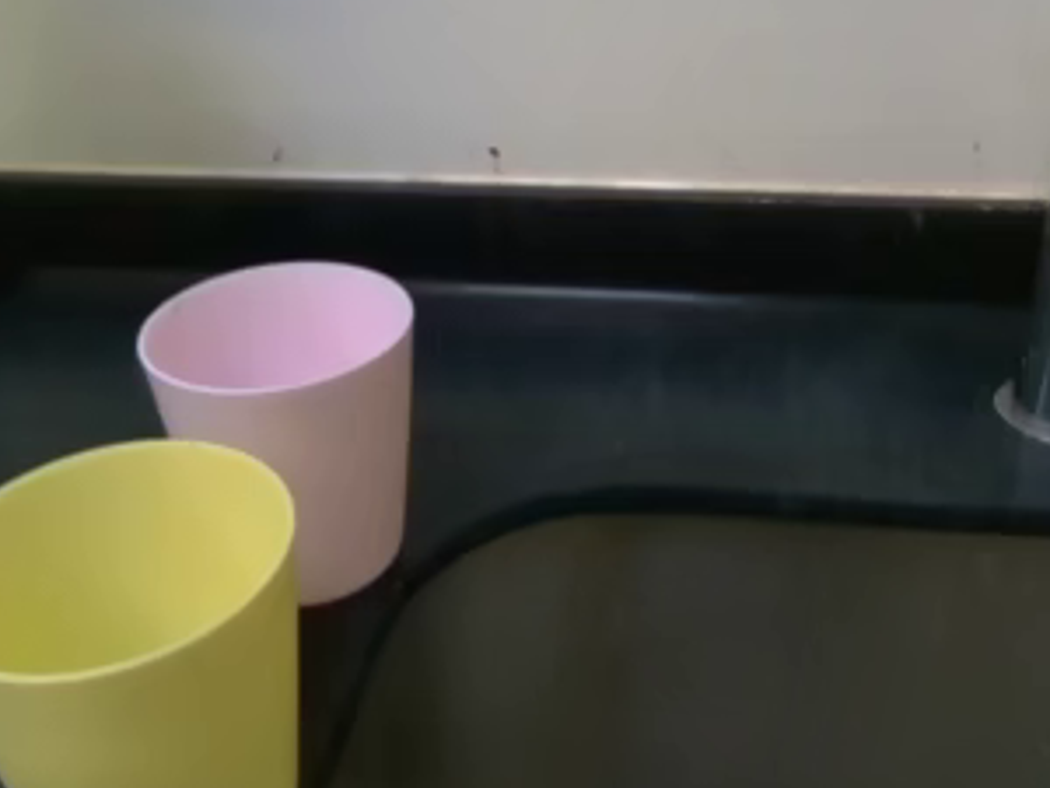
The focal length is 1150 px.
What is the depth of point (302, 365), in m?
0.355
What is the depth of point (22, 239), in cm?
54.5
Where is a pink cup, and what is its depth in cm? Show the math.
Location: (281, 429)
Opposite edges: (169, 434), (407, 434)
Apparent size = 407 - 169 = 238 px
Real size ~ 6.7 cm
Depth = focal length * real size / apparent size = 1150 * 6.7 / 238 = 32.4 cm
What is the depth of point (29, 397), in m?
0.454
